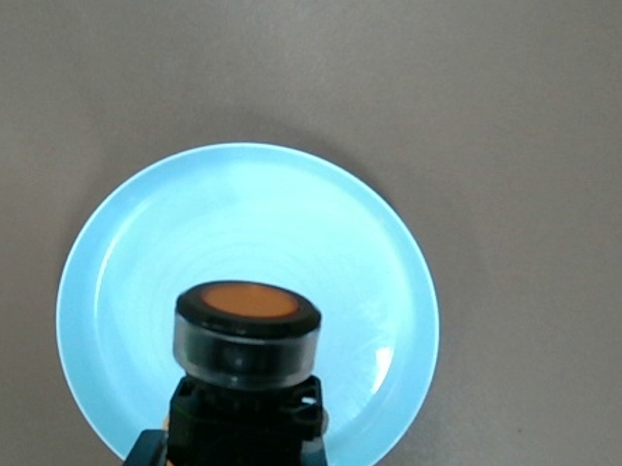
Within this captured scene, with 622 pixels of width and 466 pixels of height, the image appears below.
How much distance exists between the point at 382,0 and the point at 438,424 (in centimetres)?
21.3

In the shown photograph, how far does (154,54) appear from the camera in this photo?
254 millimetres

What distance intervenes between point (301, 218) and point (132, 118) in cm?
9.4

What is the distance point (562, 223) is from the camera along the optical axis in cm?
27.5

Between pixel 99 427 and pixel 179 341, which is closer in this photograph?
pixel 179 341

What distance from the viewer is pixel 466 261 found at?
27.7 centimetres

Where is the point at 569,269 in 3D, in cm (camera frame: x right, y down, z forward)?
(12.7, 1.9, 28.0)

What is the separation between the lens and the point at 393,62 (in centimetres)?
25.9

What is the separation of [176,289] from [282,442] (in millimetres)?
159

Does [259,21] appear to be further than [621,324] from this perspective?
No

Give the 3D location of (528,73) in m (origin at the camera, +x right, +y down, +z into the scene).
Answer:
(0.098, -0.072, 0.263)

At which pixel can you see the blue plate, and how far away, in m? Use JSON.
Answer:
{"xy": [372, 268], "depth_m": 0.269}

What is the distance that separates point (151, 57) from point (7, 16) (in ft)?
0.227

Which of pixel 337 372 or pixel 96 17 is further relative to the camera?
pixel 337 372

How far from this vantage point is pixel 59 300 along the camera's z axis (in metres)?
0.252

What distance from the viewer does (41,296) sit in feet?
0.888

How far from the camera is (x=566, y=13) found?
259 millimetres

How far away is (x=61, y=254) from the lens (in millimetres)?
268
